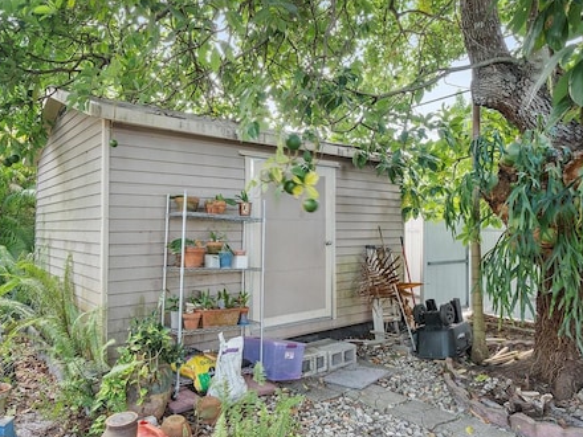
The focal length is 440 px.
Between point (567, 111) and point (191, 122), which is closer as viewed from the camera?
point (567, 111)

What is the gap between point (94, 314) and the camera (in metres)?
3.34

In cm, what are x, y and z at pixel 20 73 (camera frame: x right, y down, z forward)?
(-214, -115, 327)

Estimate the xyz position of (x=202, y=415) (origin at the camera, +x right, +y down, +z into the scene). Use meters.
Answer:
(-0.62, 1.36, 3.00)

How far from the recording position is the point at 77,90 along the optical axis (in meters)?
2.18

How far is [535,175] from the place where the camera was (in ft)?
10.4

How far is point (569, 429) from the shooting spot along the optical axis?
303 centimetres

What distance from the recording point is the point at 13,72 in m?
3.21

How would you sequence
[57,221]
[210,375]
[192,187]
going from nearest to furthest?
1. [210,375]
2. [192,187]
3. [57,221]

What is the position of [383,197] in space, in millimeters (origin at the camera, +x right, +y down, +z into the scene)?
(1222, -281, 6027)

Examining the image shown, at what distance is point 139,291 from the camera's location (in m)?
3.79

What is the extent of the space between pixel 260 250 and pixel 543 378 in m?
2.67

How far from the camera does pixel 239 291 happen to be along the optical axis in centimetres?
449

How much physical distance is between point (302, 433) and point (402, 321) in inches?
133

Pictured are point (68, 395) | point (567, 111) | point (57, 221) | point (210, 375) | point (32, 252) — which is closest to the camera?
point (567, 111)

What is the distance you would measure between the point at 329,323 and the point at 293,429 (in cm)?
234

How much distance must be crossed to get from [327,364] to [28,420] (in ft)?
8.62

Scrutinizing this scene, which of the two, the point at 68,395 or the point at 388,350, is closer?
the point at 68,395

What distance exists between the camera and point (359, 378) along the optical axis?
4.20 m

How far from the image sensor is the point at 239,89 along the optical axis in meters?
3.19

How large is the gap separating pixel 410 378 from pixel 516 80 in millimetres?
2713

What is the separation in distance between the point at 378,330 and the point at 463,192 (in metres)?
2.59

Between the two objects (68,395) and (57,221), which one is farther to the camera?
(57,221)
